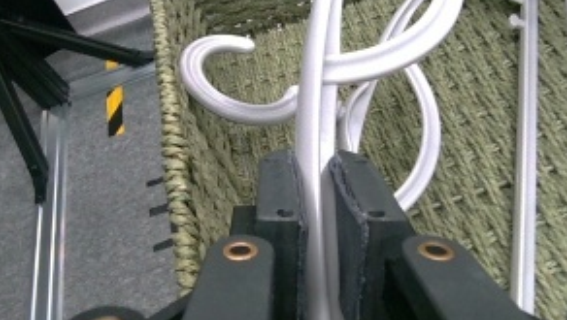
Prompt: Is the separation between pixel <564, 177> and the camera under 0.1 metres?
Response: no

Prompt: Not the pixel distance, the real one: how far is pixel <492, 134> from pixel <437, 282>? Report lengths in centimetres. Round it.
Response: 20 centimetres

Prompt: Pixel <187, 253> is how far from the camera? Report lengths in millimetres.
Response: 102 millimetres

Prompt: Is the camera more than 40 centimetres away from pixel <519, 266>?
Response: no

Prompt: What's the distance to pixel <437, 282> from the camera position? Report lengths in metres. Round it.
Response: 0.07 metres

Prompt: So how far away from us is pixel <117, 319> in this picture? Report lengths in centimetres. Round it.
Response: 6 centimetres

